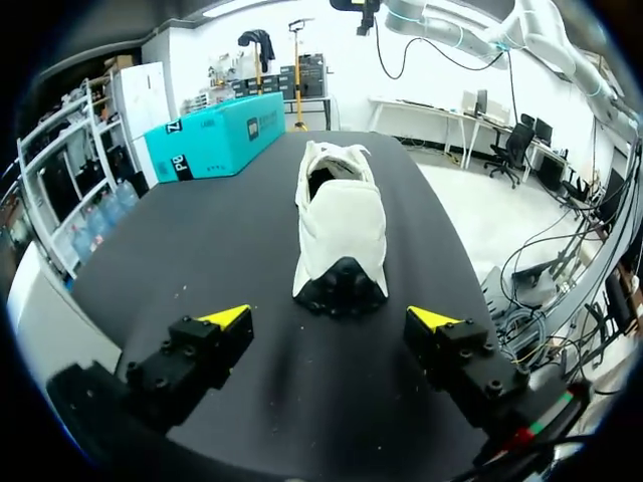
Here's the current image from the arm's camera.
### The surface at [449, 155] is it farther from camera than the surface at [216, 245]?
Yes

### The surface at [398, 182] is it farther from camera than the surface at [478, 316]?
Yes

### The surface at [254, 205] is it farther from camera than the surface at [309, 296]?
Yes

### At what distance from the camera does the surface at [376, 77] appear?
By my estimate, the surface at [376, 77] is 228.9 cm from the camera.

